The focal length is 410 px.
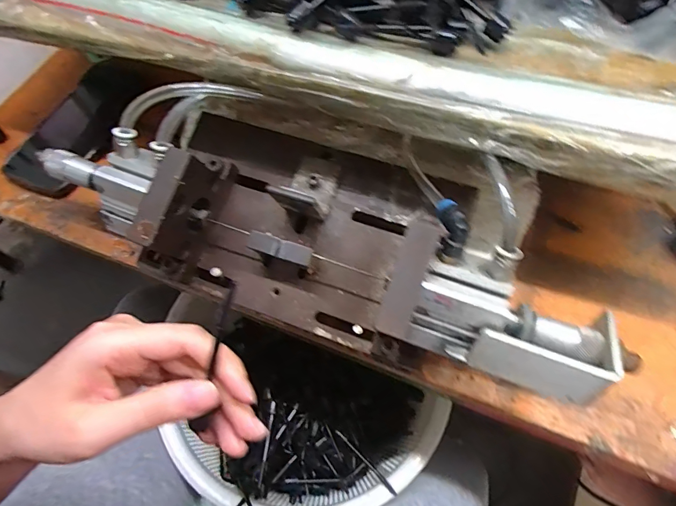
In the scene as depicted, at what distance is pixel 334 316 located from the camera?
0.317 meters

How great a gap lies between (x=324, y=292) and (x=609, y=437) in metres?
0.228

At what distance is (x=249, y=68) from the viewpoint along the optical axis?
0.903ft

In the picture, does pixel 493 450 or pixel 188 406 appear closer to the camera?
pixel 188 406

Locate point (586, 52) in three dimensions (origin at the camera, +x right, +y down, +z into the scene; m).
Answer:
(0.162, -0.131, 0.271)

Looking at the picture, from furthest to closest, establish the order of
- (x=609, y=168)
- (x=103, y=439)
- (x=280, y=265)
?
(x=280, y=265)
(x=609, y=168)
(x=103, y=439)

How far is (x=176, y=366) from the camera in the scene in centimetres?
21.6

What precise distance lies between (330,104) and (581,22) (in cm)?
15.7

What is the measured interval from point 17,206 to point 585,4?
19.56 inches

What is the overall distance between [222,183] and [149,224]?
0.245 feet

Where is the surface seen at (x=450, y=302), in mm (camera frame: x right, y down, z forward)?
(67, 29, 247)

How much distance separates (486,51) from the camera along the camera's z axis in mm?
282

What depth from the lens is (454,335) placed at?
0.261 meters

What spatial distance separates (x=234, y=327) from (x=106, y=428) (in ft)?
1.494

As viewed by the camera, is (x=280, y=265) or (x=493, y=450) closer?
(x=280, y=265)

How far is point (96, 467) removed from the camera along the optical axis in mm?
417

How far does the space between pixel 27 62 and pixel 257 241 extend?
1.391ft

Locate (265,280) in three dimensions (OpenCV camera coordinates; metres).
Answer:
(-0.057, 0.022, 0.330)

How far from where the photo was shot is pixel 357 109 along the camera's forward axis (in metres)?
0.271

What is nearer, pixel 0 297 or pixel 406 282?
pixel 406 282

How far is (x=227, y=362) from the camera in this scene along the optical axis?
204mm

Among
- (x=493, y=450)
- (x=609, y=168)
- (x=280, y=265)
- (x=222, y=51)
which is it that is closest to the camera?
(x=609, y=168)

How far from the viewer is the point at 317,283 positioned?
32.4 centimetres
